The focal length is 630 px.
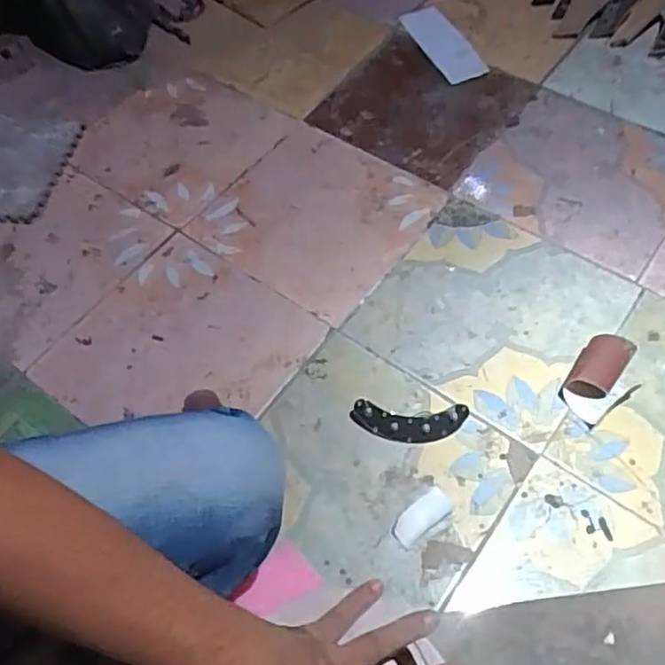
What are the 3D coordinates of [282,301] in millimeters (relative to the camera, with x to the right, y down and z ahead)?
(-92, -58, 1165)

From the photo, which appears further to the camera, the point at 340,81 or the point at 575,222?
the point at 340,81

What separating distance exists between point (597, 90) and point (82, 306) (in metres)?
1.176

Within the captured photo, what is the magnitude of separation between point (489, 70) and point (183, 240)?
2.617ft

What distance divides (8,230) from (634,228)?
1.237m

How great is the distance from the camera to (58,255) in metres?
1.265

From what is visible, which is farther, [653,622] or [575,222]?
[575,222]

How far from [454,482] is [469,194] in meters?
0.590

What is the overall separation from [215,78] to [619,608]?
1369 millimetres

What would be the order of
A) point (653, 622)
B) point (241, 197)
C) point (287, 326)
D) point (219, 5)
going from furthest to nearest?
point (219, 5) → point (241, 197) → point (287, 326) → point (653, 622)

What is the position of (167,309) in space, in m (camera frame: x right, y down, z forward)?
(-0.306, -0.042, 1.168)

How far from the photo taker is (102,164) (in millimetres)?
1379

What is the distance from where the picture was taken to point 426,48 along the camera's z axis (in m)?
1.427

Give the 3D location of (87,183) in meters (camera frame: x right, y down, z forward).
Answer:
(-0.525, -0.320, 1.353)

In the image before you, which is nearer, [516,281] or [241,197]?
[516,281]

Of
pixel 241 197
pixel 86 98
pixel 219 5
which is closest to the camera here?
pixel 241 197

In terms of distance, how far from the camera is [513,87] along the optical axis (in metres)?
1.423

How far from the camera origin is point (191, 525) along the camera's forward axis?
419 millimetres

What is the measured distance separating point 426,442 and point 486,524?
15.2cm

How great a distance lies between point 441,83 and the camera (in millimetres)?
1432

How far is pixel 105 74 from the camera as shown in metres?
1.523

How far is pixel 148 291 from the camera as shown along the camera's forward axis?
119.2 cm

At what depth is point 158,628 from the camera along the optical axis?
0.330 metres
